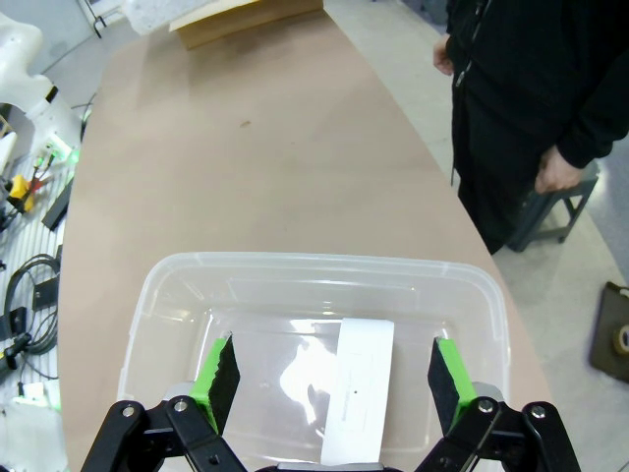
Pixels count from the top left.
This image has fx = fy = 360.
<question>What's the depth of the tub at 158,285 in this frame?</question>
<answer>~0.324 meters</answer>
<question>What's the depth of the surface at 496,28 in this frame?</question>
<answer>~0.433 meters</answer>
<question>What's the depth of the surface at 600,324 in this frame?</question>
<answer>~1.077 meters</answer>
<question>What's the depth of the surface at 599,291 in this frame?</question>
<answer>~1.151 meters</answer>
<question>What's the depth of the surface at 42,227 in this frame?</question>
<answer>~0.724 meters</answer>
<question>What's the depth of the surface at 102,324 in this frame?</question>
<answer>~0.418 meters</answer>
